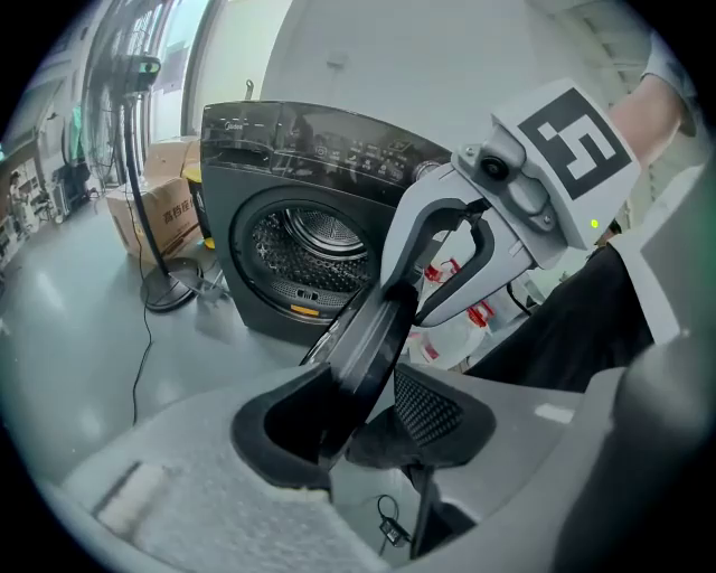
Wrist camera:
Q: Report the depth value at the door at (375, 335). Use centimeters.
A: 11.4
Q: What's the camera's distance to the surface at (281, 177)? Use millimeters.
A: 262
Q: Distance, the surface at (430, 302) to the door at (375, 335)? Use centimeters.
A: 5.2
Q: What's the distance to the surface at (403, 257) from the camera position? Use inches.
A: 5.2
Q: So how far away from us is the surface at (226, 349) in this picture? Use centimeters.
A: 62.5
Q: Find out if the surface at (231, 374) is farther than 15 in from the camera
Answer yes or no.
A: Yes.
